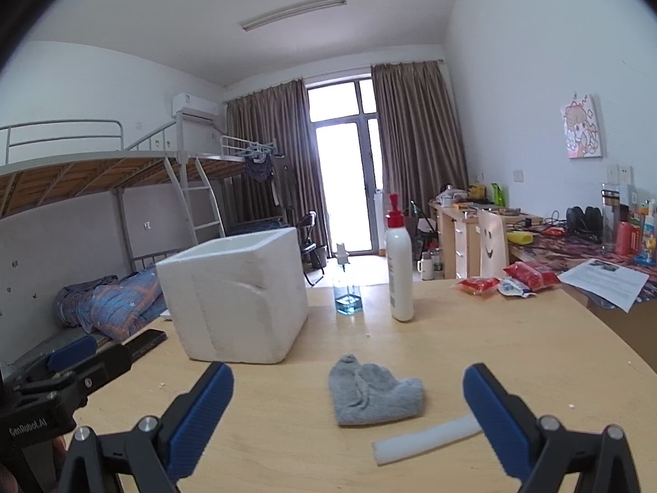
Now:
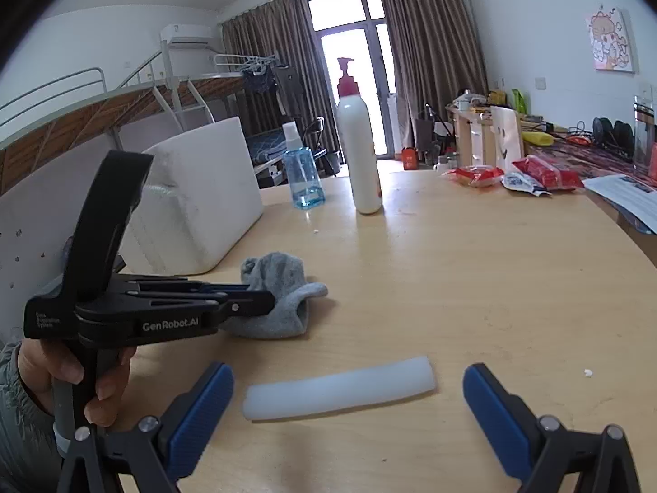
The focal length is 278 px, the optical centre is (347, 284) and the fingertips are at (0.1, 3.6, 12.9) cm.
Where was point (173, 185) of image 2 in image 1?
[263, 287]
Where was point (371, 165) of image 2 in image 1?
[410, 281]
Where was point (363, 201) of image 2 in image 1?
[403, 311]
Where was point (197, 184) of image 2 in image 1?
[277, 287]
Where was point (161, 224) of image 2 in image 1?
[244, 317]
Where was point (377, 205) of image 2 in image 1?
[412, 314]
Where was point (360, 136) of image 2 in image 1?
[405, 259]
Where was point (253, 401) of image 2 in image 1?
[378, 452]
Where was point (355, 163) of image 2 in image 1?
[399, 281]
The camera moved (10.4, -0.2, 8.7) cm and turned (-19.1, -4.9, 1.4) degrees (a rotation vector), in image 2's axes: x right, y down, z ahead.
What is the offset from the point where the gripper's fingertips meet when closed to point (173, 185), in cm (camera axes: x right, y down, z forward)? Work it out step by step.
Same point in image 1: (263, 287)
Lens distortion: too large to triangulate
Depth ~ 23.1 cm
Right of the camera ~ -17.9 cm
Down from the camera ~ -10.3 cm
Offset = (right, down, depth) - fingertips = (-17.9, -10.3, 23.1) - (0.1, 3.6, 12.9) = (-18.0, -13.9, 10.2) cm
Between the fingers? no
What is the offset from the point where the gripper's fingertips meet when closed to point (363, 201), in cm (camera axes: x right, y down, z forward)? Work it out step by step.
Same point in image 1: (403, 311)
Lens distortion: small
Corrected for the turn = (403, 311) rotated by (19.1, 4.9, -1.4) degrees = (430, 215)
Parallax in x = 430 - 363 = 67 px
Pixels from centre = 430 - 347 = 83 px
Depth = (focal length * move right - pixels from centre * move ahead) / parallax = (278 * 10.4 - 83 * 8.7) / 67 = (2891.2 - 722.1) / 67 = 2169.1 / 67 = 32.4 cm
Right of the camera ~ 1.9 cm
Down from the camera ~ -10.1 cm
Offset = (right, down, depth) - fingertips = (1.9, -10.1, 32.4) - (0.1, 3.6, 12.9) = (1.8, -13.7, 19.5) cm
Between the fingers? no
